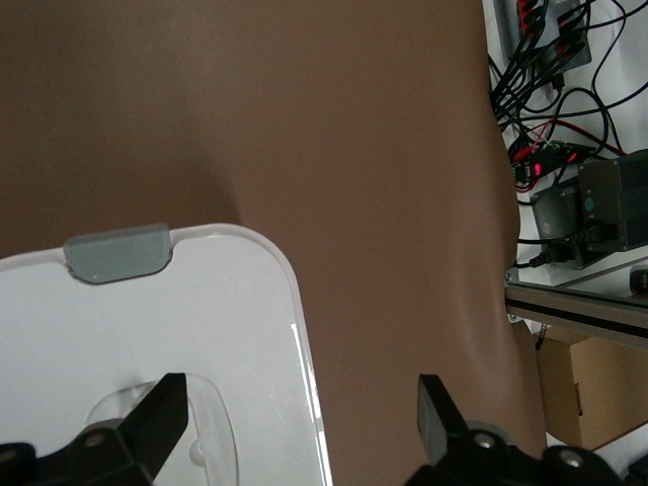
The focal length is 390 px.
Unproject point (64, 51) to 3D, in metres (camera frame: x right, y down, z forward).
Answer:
(-0.256, -0.191, 0.378)

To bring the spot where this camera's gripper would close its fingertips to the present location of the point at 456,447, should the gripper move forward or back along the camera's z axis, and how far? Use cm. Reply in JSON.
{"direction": "back", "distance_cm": 6.1}

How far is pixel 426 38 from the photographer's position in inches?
20.15

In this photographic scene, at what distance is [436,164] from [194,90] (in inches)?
12.25

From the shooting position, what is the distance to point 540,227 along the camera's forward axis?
59.5 cm

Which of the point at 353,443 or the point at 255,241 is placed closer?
the point at 255,241

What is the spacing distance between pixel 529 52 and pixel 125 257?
0.562m

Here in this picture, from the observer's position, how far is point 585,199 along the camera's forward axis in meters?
0.531

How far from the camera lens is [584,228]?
0.539 meters

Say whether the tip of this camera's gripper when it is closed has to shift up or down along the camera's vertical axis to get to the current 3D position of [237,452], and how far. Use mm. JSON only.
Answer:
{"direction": "down", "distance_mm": 95}

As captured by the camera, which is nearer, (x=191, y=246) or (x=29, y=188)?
(x=191, y=246)

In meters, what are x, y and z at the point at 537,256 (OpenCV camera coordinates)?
(0.316, 0.014, 0.587)

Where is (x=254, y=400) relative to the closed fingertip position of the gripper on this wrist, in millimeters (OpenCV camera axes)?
(-45, 55, 136)

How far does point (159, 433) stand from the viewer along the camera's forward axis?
0.418ft

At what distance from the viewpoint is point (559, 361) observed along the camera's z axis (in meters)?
0.563

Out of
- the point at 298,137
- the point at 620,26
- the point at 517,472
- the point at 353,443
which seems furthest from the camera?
the point at 620,26

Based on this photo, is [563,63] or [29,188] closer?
[29,188]

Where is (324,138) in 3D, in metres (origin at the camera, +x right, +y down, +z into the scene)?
(-0.003, -0.130, 0.469)

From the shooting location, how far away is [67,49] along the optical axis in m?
0.379

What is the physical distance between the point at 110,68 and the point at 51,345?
0.283m

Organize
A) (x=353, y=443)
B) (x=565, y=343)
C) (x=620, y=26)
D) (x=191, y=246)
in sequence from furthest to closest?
(x=620, y=26), (x=565, y=343), (x=353, y=443), (x=191, y=246)

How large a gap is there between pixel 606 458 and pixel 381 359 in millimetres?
474

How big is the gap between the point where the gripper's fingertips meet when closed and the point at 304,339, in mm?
147

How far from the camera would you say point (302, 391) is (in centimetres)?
31.1

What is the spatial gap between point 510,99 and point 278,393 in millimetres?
509

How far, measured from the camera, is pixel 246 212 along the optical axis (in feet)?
1.447

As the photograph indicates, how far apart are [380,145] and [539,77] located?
276 mm
